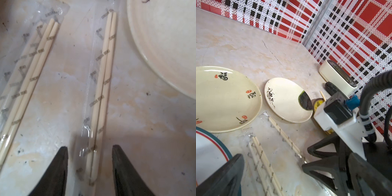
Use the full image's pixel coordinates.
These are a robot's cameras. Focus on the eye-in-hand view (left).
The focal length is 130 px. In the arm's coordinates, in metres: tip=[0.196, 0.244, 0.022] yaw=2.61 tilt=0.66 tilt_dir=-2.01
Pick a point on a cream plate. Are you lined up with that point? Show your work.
Cream plate: at (189, 53)
Spot straight below the gripper: (90, 152)
Error right in the image: about 0.088 m
Error up in the image: about 0.079 m
Image right, in the arm's axes = (cos(yaw), sin(yaw)) = (cos(2.61), sin(2.61)) = (-0.862, 0.507)
Image up, in the arm's axes = (-sin(yaw), cos(yaw)) = (-0.507, -0.862)
Move = error right * image right + error up * image up = 0.088 * (-0.862, 0.507) + 0.079 * (-0.507, -0.862) = (-0.116, -0.023) m
Goal = tip + move = (0.196, 0.244) + (-0.116, -0.023) = (0.080, 0.221) m
Distance to move = sqrt((-0.116)^2 + (-0.023)^2) = 0.118 m
Lined up (within 0.02 m)? 0.118 >= 0.02, so no
